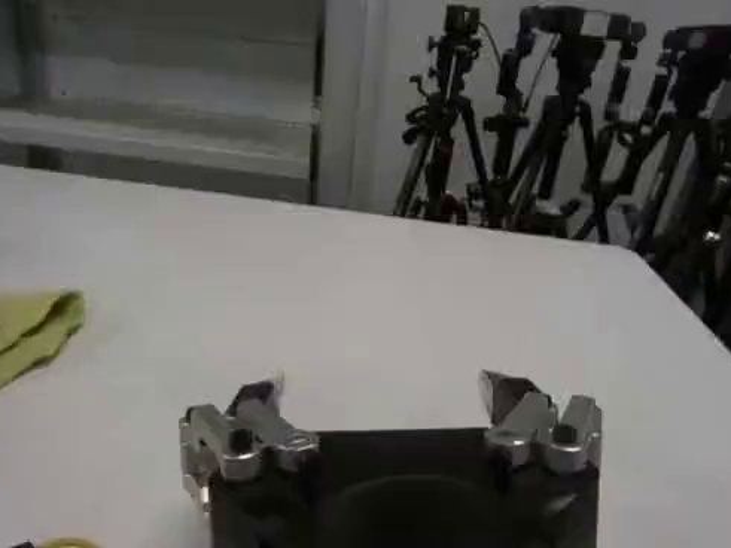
depth to pixel (54, 63): 141.0 centimetres
pixel (492, 255) camera depth: 53.9 centimetres
pixel (496, 277) distance from viewpoint: 48.9 centimetres
pixel (611, 72) range from camera: 138.3 centimetres
relative depth pixel (103, 227) wrt pixel (453, 370): 16.7 centimetres
pixel (305, 161) depth (from camera): 103.7 centimetres
pixel (492, 255) distance from pixel (453, 370): 22.6 centimetres
